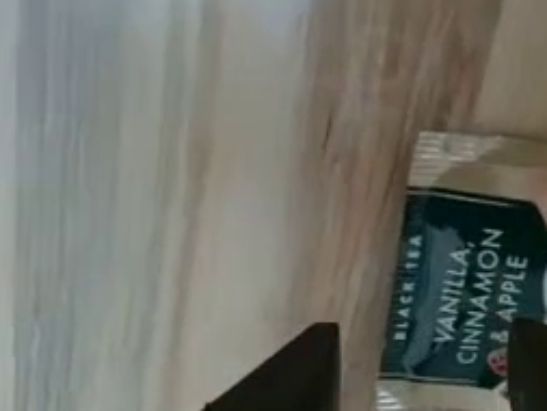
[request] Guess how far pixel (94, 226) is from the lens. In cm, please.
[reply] 15.0 centimetres.
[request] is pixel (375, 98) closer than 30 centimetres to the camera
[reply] Yes.
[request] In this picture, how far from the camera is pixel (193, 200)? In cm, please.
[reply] 14.5 centimetres.
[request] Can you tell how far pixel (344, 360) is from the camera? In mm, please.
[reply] 152 millimetres.
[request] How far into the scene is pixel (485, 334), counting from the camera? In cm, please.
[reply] 14.0 centimetres.
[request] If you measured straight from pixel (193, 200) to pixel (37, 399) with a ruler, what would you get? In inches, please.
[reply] 2.5 inches.
